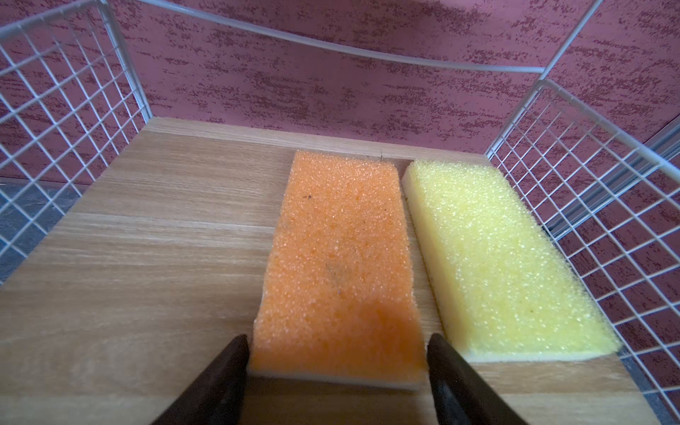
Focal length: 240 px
A vertical line sweeps across the photo from left to right. Which does it reach last, the orange sponge at (336, 329) or the yellow sponge at (518, 310)?
a: the orange sponge
b: the yellow sponge
Answer: b
From the camera's view, which side of the yellow sponge at (518, 310) should I push, right or left, to slide it toward the orange sponge at (336, 329)?
a: right
b: left
Answer: a
